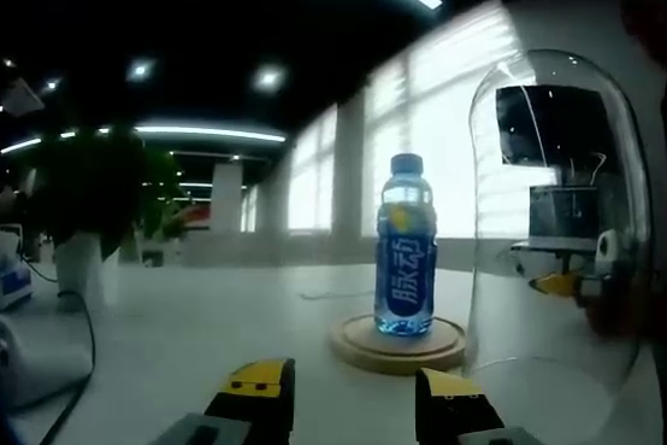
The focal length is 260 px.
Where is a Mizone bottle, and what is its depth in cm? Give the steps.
Position in the image: (405, 246)
Opposite edges: (377, 244), (436, 246)
Apparent size = sqrt((436 - 377)^2 + (246 - 244)^2) = 59 px
Actual size: about 6.6 cm
Depth = focal length * actual size / apparent size = 260 * 6.6 / 59 = 29.1 cm
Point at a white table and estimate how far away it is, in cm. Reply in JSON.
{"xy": [212, 337], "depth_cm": 26.7}
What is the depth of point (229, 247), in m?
1.035
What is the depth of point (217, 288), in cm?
57.1
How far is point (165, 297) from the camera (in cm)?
42.4
